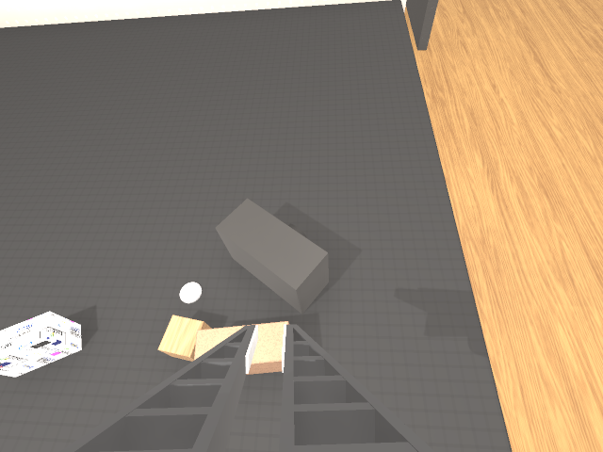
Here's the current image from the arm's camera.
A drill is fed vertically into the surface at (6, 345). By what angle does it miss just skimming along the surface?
approximately 90°
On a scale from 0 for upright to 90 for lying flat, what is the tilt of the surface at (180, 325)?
approximately 90°
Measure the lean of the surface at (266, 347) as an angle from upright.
approximately 90°
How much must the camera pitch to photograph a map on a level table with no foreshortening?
approximately 33°
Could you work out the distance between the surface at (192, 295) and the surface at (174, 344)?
approximately 6.2 cm
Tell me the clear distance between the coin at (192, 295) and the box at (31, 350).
approximately 9.9 cm
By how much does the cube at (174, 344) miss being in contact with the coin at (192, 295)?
approximately 2.1 cm
